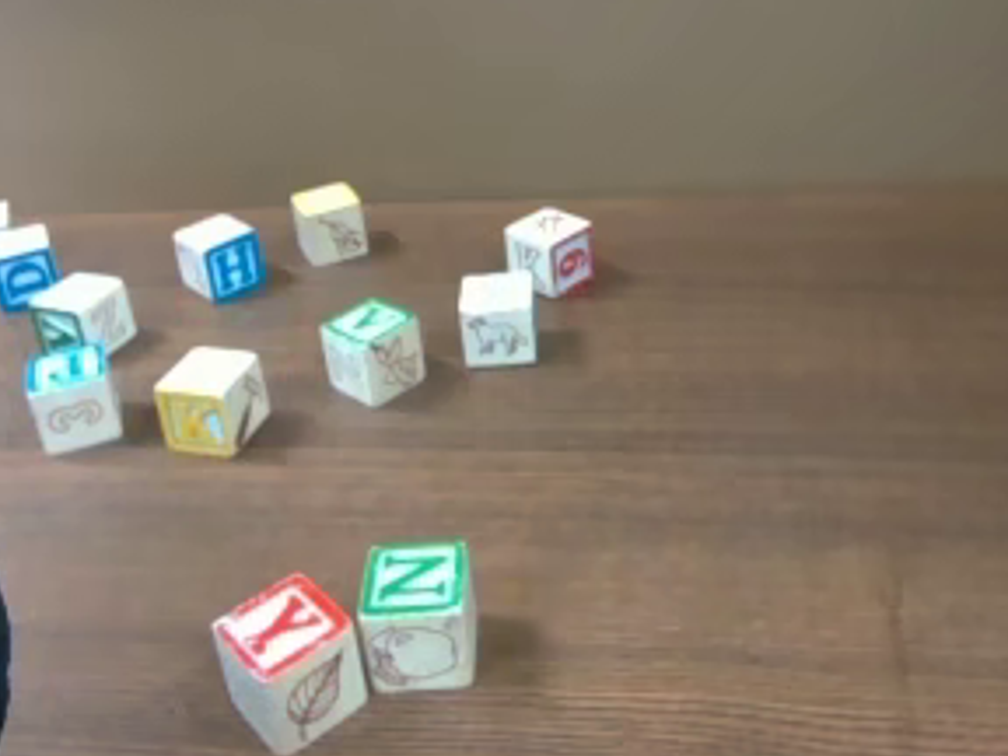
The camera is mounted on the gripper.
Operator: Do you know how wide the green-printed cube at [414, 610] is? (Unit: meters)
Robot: 0.033
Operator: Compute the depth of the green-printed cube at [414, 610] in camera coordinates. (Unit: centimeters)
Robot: 32.1
